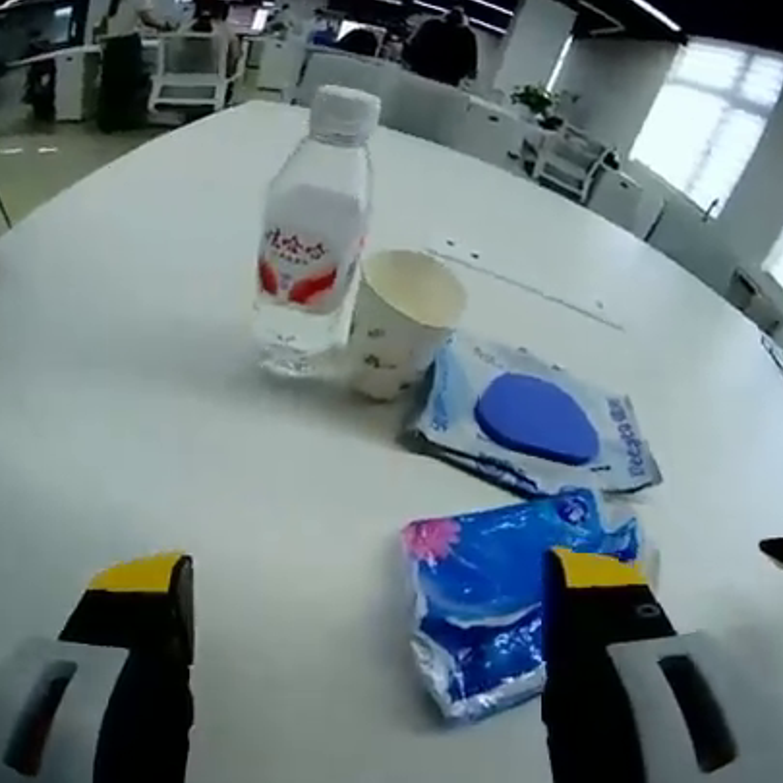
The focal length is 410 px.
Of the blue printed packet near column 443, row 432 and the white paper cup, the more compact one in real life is the white paper cup.
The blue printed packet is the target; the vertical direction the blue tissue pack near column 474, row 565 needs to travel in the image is up.
